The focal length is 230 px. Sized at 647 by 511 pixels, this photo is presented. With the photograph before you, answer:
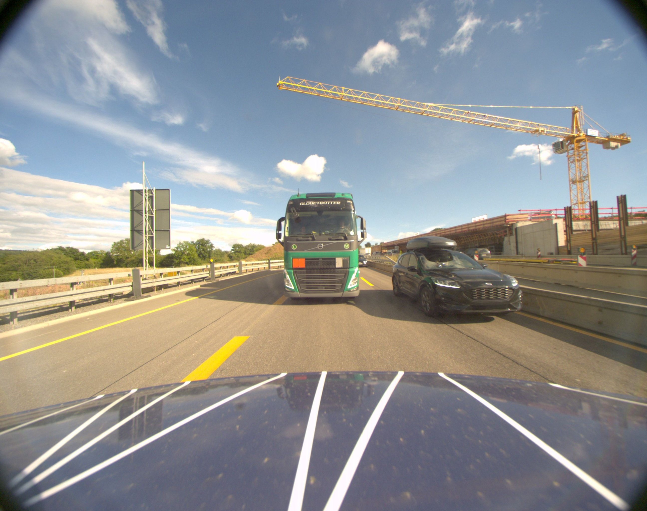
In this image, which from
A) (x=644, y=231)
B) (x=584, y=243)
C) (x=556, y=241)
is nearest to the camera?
(x=644, y=231)

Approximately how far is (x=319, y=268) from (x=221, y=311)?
134 inches

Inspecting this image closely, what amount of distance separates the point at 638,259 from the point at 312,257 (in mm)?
23121

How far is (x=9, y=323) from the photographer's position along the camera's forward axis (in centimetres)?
633

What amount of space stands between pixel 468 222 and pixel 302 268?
40.6m

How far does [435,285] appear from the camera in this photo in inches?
221

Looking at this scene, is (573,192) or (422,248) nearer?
(422,248)

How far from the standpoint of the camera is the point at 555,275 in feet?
31.1

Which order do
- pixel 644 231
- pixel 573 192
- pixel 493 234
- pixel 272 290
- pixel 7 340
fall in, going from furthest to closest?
pixel 573 192
pixel 493 234
pixel 644 231
pixel 272 290
pixel 7 340

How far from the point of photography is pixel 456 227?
41460mm

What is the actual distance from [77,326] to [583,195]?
7497 cm

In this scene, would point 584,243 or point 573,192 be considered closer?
point 584,243

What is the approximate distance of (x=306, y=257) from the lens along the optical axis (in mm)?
6860

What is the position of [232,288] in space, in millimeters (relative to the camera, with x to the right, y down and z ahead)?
(-5230, 1686, 12792)

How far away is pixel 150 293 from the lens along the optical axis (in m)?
10.5

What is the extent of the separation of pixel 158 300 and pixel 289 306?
6.06m

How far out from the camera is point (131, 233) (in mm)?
11187

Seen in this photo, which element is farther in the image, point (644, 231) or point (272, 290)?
point (644, 231)

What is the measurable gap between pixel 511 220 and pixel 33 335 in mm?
40967

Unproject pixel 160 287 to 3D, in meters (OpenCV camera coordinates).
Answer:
(-7.55, 1.35, 10.43)

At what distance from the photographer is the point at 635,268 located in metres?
15.0

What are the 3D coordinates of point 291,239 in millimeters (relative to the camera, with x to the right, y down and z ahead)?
(-1185, -644, 8015)

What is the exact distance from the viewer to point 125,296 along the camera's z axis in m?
9.95
